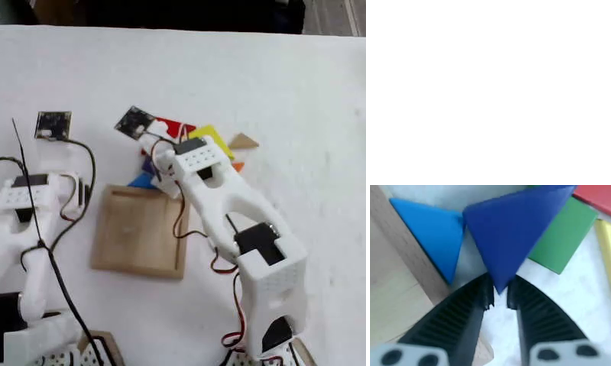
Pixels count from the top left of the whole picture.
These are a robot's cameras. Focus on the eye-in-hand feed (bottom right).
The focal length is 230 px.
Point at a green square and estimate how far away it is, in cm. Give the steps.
Pixel: (564, 233)
Edge pixels: (544, 265), (584, 204)
Size in pixels = sqrt((584 - 544)^2 + (265 - 204)^2) = 73 px
Real size ≈ 3.5 cm
Depth = focal length * real size / size in pixels = 230 * 3.5 / 73 = 11.0 cm
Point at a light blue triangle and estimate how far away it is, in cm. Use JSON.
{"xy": [436, 231], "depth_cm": 10.8}
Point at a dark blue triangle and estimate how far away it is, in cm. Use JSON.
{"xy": [512, 222], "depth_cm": 9.6}
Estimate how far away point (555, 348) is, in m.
0.075
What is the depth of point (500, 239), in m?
0.100
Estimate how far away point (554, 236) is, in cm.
11.1
